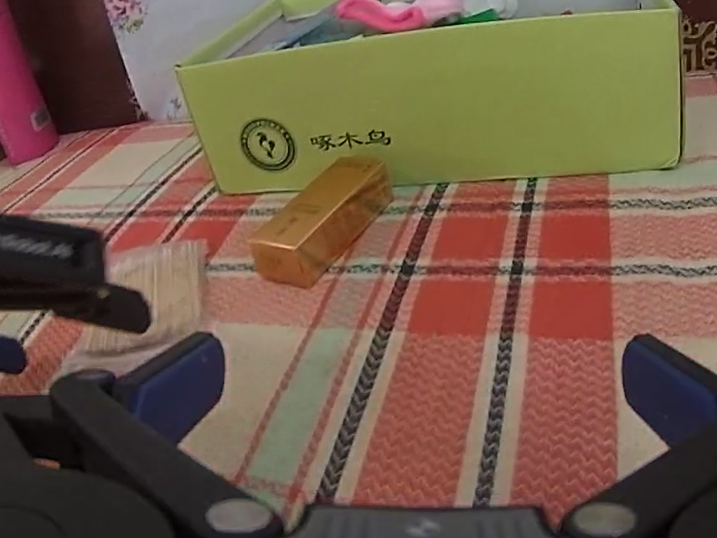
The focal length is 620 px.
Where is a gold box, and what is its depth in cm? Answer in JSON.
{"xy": [327, 220], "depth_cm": 29.4}
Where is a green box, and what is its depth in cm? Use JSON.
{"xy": [443, 105], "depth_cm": 32.0}
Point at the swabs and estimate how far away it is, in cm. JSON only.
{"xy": [164, 284], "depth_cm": 29.9}
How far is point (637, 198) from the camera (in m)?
0.300
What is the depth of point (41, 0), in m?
0.534
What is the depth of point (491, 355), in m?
0.229
